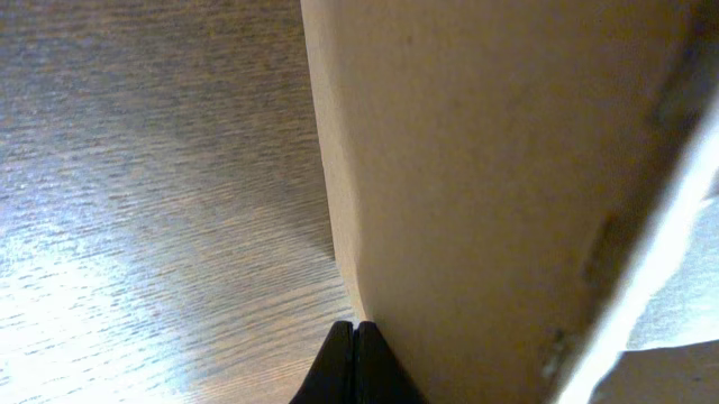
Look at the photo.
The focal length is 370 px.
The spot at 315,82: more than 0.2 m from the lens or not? no
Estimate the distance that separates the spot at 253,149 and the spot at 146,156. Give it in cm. About 3.0 cm, straight-line.
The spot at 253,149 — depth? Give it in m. 0.113 m from the camera.
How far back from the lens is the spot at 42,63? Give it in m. 0.086 m from the camera.
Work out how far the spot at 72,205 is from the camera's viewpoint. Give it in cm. Roughly 10.6 cm from the viewpoint.
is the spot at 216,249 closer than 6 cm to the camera no
